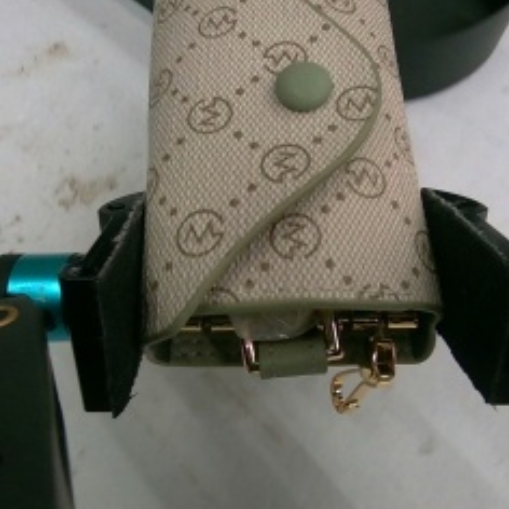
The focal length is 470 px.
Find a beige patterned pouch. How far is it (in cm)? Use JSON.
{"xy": [290, 270], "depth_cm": 8.4}
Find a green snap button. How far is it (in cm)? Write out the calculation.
Location: (303, 80)
Edges: (277, 87), (333, 87)
Span in pixels = 333 - 277 = 56 px
Real span ≈ 1.1 cm
Distance from the camera = focal length × real span / span in pixels = 470 × 1.1 / 56 = 9.2 cm
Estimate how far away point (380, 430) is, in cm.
12.9
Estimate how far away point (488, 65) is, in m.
0.199
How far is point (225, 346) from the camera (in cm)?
9.2
